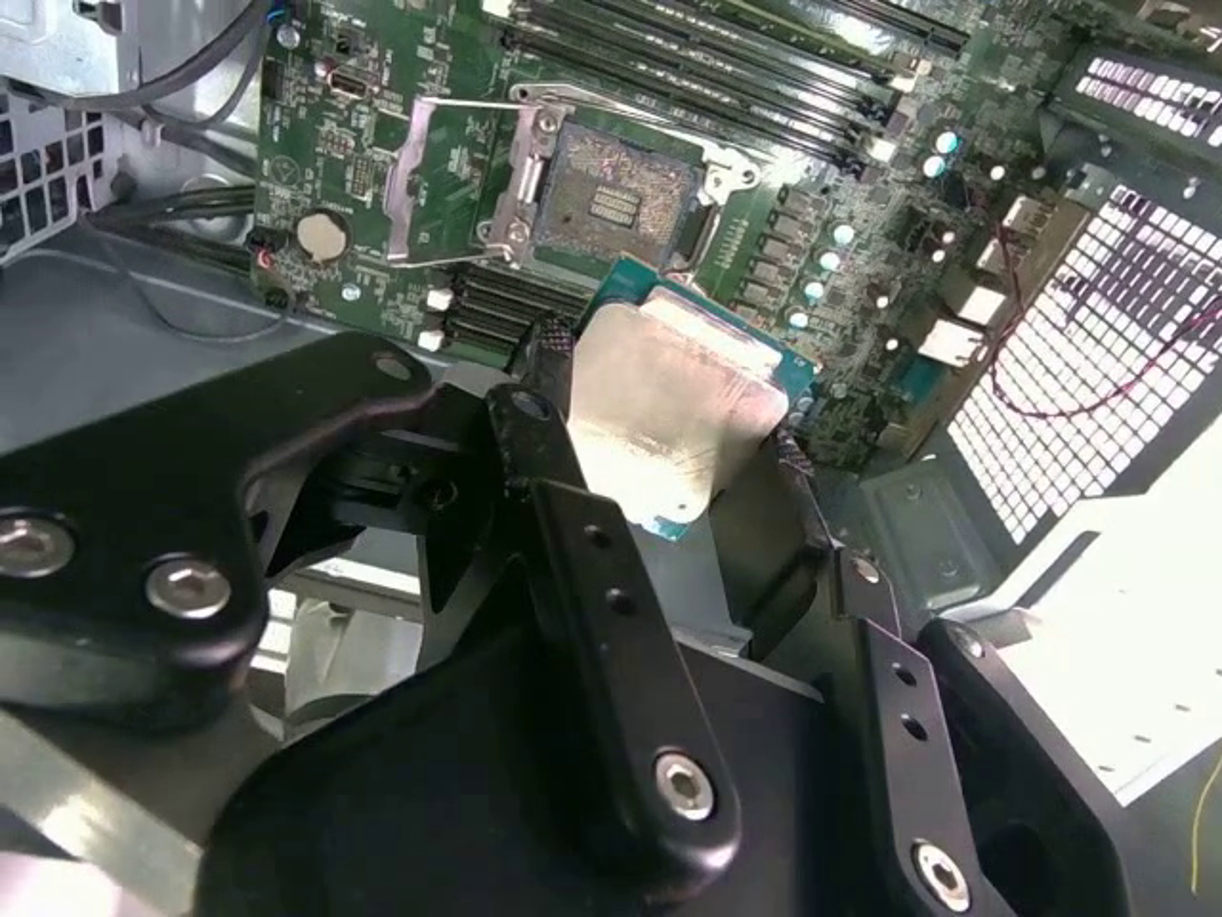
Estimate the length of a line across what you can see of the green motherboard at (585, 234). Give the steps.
True span: about 30.2 cm
Endpoints: (256, 234), (988, 234)
Span in the image = 988 - 256 = 732 px
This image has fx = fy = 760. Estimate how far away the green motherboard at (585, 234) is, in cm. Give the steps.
Depth = focal length * true span / span in the image = 760 * 30.2 / 732 = 31.4 cm
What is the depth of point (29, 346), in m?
0.268
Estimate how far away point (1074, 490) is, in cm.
24.7
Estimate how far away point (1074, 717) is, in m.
0.520
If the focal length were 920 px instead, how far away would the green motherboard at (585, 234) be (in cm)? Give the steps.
Depth = focal length * true span / span in the image = 920 * 30.2 / 732 = 38.0 cm
